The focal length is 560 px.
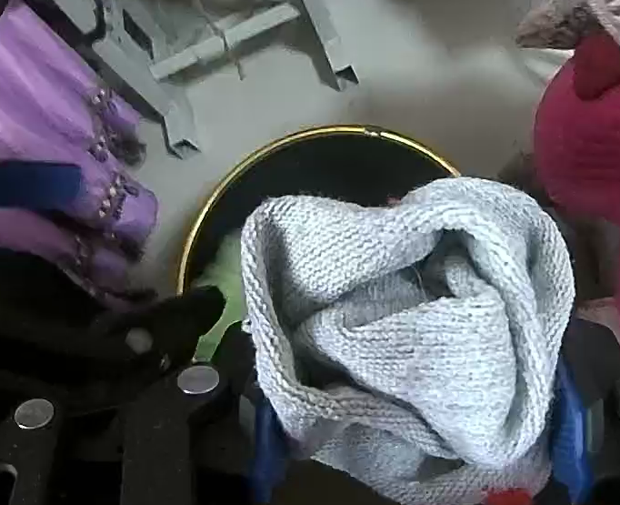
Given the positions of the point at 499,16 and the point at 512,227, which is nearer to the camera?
the point at 512,227

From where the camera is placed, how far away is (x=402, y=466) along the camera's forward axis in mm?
90

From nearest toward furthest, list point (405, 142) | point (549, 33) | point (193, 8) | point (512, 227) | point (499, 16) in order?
point (512, 227), point (549, 33), point (405, 142), point (499, 16), point (193, 8)

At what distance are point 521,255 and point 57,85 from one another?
0.517m

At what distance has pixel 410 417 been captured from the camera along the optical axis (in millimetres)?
86

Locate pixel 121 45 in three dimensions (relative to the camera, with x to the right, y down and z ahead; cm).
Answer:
(-22.7, -22.5, 59.1)

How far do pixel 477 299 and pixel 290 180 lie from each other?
37.5 centimetres

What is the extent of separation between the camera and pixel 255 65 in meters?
0.753

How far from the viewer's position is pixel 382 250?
8.6cm

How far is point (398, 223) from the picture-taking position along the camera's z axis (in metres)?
0.084

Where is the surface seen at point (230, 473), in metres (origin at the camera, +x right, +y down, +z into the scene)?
(-0.012, 0.032, 0.075)

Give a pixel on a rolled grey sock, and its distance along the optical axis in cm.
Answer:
(413,343), 8.4 cm

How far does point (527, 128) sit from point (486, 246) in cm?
60.3

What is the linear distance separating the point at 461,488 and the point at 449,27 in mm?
703

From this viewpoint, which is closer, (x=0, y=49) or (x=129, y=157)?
(x=0, y=49)

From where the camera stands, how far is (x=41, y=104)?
46.4cm

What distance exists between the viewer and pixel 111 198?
0.539 m

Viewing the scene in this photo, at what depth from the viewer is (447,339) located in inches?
3.26
